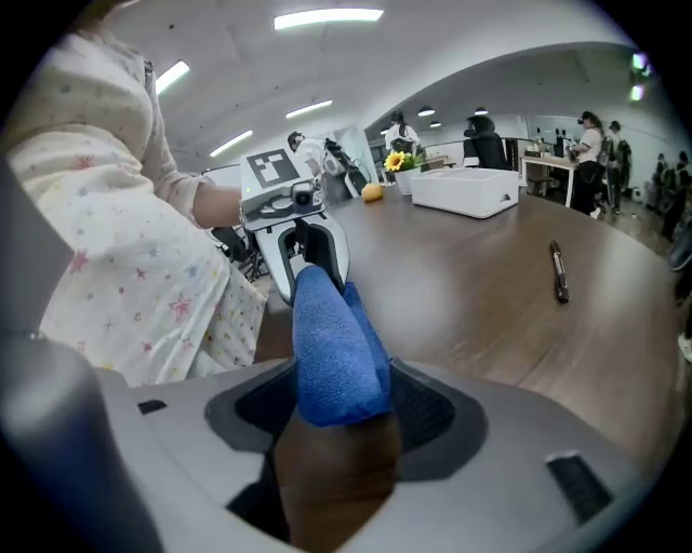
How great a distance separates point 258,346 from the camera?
20.8cm

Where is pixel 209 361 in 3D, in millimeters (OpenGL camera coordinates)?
(-126, -74, -116)

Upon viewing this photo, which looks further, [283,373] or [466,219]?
[466,219]

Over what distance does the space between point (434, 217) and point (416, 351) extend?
1.152 feet

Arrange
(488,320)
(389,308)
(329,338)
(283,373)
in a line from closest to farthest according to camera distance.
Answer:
1. (283,373)
2. (329,338)
3. (488,320)
4. (389,308)

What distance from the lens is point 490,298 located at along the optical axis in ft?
0.494

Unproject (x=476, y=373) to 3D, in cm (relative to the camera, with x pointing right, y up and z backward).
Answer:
(11.0, -7.7, -10.4)

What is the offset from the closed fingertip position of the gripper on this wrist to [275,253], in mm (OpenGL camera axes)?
(-70, 84, -62)

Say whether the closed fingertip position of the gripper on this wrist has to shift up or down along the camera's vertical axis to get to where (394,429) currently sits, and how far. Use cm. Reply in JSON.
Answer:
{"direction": "down", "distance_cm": 5.9}

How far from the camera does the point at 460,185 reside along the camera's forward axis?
0.298 metres

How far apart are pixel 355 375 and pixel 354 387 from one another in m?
0.011

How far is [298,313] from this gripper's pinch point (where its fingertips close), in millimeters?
47

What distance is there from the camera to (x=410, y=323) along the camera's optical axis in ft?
0.553

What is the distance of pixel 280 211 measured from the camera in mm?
179

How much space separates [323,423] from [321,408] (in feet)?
0.034

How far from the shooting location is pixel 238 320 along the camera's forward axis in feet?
0.616

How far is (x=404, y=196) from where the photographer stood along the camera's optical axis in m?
0.613

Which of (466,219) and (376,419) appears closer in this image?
(376,419)

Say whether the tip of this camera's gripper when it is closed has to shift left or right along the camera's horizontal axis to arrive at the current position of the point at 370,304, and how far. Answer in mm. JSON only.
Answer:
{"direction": "right", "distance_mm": 40}

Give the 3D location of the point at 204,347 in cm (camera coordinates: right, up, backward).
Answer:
(-13.7, -6.4, -12.4)

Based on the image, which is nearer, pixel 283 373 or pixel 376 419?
pixel 283 373

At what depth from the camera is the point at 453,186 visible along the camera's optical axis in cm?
31.7

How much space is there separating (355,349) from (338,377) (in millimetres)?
22

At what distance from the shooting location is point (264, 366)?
77mm

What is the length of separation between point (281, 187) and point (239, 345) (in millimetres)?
199

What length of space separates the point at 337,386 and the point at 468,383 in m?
0.071

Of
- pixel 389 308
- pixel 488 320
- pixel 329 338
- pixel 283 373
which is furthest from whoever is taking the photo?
pixel 389 308
